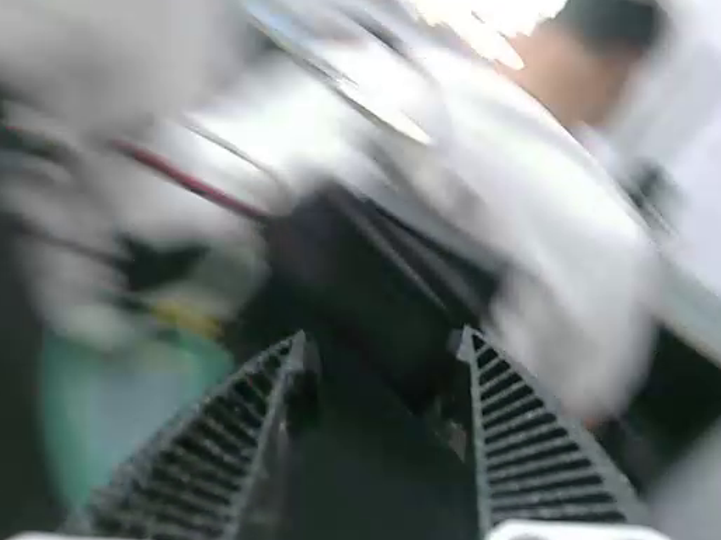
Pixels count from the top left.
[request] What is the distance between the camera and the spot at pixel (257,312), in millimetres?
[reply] roughly 580 mm
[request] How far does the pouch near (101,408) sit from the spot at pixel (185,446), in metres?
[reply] roughly 0.350 m
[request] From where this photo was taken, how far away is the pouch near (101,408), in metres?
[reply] roughly 0.415 m
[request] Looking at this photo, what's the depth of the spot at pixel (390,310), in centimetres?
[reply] roughly 62.5 cm
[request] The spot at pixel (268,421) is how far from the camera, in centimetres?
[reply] roughly 10.5 cm
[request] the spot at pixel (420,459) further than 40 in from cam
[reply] no
